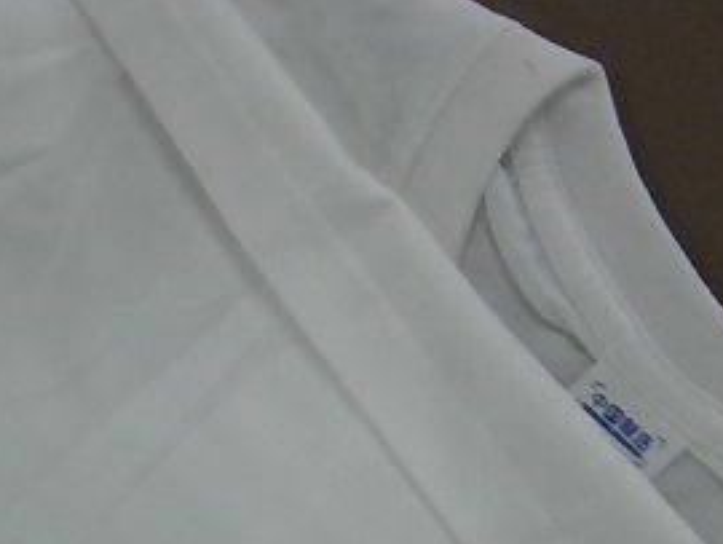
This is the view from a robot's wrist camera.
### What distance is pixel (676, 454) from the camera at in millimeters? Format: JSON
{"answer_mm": 314}

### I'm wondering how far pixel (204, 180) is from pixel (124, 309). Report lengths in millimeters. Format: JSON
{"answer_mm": 43}

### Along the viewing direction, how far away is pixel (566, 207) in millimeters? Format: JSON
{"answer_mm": 322}

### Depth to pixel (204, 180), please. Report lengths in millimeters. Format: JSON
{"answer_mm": 336}

